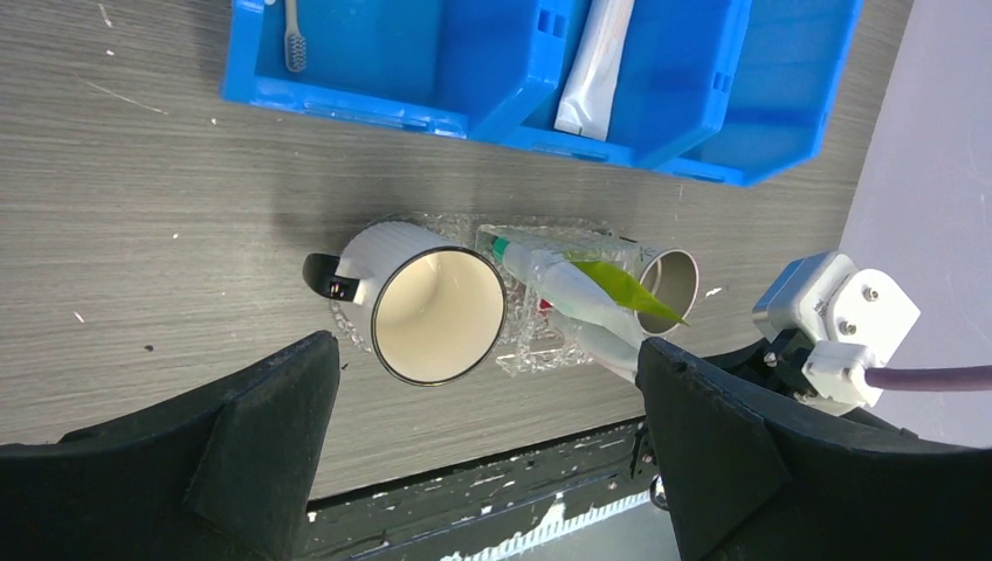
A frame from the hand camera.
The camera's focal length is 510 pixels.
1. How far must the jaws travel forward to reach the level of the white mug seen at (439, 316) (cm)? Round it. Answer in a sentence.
Along where the gripper points, the separation between its tips and the white mug seen at (439, 316) is 14 centimetres.
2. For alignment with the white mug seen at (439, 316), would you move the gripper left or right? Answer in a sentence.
With respect to the fingers, the white mug seen at (439, 316) is located on the left.
